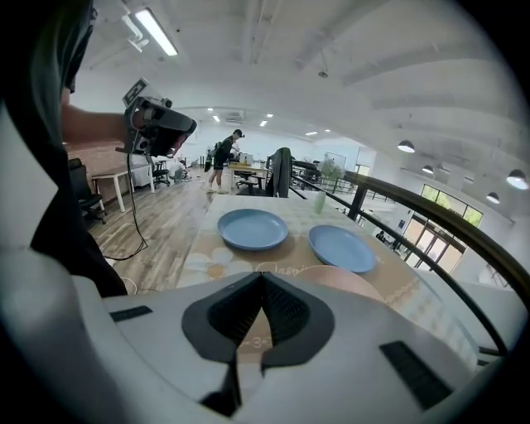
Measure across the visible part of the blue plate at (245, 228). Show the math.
Real span ≈ 24.5 cm
Edge pixels: (219, 229), (287, 229)
Apparent span = 287 − 219 = 68 px
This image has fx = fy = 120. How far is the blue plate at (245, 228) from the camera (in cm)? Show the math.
Distance from the camera = focal length × real span / apparent span = 120 × 24.5 / 68 = 43.2 cm
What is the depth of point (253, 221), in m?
0.513
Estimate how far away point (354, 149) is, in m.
4.412
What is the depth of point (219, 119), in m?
4.335
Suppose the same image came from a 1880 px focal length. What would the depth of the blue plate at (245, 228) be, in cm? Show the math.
Distance from the camera = focal length × real span / apparent span = 1880 × 24.5 / 68 = 677.4 cm
